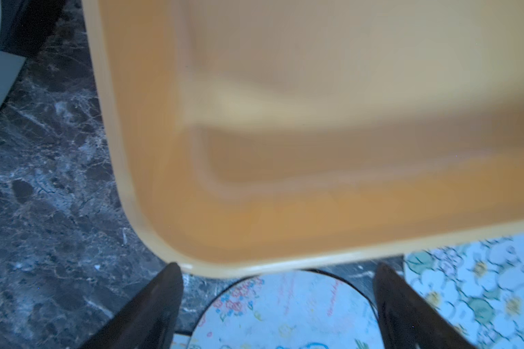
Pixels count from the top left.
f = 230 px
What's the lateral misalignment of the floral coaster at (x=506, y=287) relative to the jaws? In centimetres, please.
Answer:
Right: 20.5 cm.
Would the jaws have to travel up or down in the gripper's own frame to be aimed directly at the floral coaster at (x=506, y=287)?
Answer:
Down.
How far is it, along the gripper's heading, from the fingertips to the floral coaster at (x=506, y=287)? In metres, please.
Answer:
0.067 m.
